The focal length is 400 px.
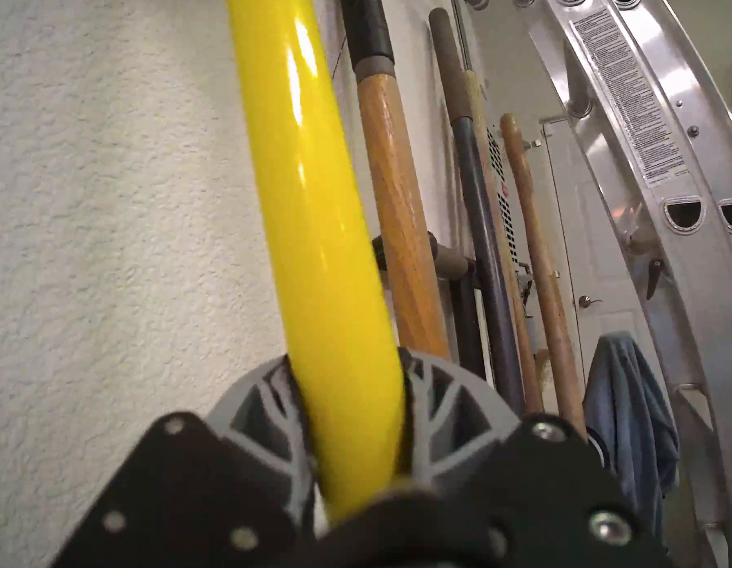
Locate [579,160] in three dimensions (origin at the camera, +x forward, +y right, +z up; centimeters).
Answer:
(251.3, 144.3, 80.6)

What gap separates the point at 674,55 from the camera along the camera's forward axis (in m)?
0.384

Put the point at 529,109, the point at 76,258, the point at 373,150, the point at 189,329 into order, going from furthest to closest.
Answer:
the point at 529,109
the point at 373,150
the point at 189,329
the point at 76,258

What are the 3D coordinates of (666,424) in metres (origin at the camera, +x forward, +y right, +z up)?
(0.804, 0.657, -0.318)

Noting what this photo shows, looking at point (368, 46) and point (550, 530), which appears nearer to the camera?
point (550, 530)

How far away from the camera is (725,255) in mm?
368

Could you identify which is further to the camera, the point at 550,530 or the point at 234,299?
the point at 234,299

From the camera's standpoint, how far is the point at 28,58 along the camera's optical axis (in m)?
0.117

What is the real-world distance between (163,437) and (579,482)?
77 millimetres

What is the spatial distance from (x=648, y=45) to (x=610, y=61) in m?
0.054

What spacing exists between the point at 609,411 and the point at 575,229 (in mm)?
2045

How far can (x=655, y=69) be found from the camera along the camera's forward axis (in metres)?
0.393

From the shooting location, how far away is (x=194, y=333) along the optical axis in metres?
0.181

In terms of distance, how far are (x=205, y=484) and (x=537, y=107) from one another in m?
2.891

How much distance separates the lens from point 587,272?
2.542 meters

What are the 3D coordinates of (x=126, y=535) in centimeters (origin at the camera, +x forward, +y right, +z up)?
(5.5, -3.6, -3.9)

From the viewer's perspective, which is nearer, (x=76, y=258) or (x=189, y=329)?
(x=76, y=258)

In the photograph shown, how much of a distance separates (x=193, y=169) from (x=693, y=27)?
3.124 meters

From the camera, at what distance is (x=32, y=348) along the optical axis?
0.119m

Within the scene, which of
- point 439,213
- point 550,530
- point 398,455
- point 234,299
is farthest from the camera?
point 439,213

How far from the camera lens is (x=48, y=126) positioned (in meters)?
0.126

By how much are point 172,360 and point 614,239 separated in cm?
287.0

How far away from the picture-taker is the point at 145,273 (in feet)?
0.528
